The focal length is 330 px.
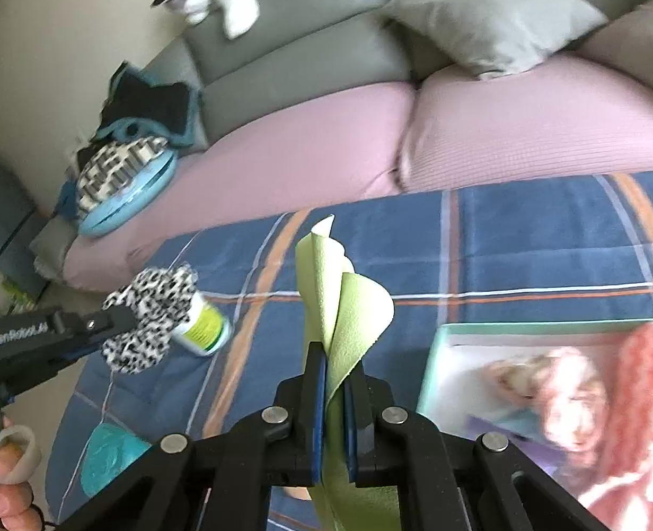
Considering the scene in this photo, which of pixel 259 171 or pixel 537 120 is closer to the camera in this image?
pixel 537 120

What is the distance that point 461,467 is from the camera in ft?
0.206

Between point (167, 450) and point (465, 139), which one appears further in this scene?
point (465, 139)

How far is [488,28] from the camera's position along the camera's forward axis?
45.5 cm

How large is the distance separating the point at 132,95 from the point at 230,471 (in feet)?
4.701

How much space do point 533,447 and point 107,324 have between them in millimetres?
247

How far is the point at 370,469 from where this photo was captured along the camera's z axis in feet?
0.213

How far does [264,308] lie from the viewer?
0.342 m

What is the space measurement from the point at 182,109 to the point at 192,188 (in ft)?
1.663

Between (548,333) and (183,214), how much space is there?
69.1cm

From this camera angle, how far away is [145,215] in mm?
838

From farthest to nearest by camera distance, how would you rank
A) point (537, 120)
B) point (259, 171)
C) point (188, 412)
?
point (259, 171), point (537, 120), point (188, 412)

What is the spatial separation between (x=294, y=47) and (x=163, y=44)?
2.567 feet

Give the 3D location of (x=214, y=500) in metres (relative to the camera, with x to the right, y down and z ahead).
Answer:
(-0.022, 0.045, 0.048)

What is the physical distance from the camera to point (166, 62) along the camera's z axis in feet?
3.410

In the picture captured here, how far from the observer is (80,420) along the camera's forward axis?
34.4 centimetres

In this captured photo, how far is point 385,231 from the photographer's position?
344 millimetres

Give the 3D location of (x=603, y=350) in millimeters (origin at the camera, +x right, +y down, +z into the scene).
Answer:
(190, 58, 157)

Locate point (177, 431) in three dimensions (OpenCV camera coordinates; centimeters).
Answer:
(-15.4, 17.0, 28.0)

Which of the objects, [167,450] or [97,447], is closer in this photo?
[167,450]

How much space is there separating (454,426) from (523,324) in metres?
0.081

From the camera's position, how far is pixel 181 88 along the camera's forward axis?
101.3cm

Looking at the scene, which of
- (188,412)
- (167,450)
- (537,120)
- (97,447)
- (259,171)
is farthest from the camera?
(259,171)
